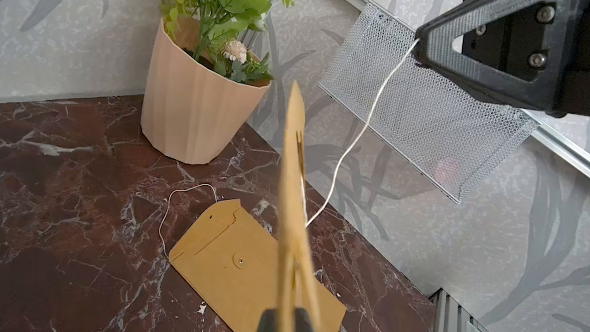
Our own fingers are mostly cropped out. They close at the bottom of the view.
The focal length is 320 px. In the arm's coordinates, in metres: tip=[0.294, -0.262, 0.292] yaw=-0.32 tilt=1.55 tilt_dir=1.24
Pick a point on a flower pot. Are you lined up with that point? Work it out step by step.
Flower pot: at (198, 106)
Going straight down, the gripper lands at: (286, 324)
Offset right in the image: about -0.073 m
Offset up in the image: about 0.395 m
Image right, in the arm's axes = (cos(yaw), sin(yaw)) = (cos(-0.32), sin(-0.32)) = (0.949, -0.315)
Image up, in the arm's axes = (-sin(yaw), cos(yaw)) = (0.315, 0.949)
Move = offset right * image right + offset up * image up = -0.073 * (0.949, -0.315) + 0.395 * (0.315, 0.949) = (0.055, 0.398) m
New position = tip + move = (0.294, -0.262) + (0.055, 0.398) = (0.349, 0.136) m
Distance to move = sqrt(0.055^2 + 0.398^2) = 0.402 m
Lined up (within 0.02 m)? 0.402 >= 0.02, so no
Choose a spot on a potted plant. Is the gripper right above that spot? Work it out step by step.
Potted plant: at (207, 79)
Going straight down, the gripper lands at: (286, 324)
Offset right in the image: about -0.075 m
Offset up in the image: about 0.389 m
Image right, in the arm's axes = (cos(yaw), sin(yaw)) = (cos(-0.32), sin(-0.32)) = (0.949, -0.315)
Image up, in the arm's axes = (-sin(yaw), cos(yaw)) = (0.315, 0.949)
Move = offset right * image right + offset up * image up = -0.075 * (0.949, -0.315) + 0.389 * (0.315, 0.949) = (0.051, 0.393) m
New position = tip + move = (0.294, -0.262) + (0.051, 0.393) = (0.345, 0.131) m
Distance to move = sqrt(0.051^2 + 0.393^2) = 0.396 m
Lined up (within 0.02 m)? 0.396 >= 0.02, so no
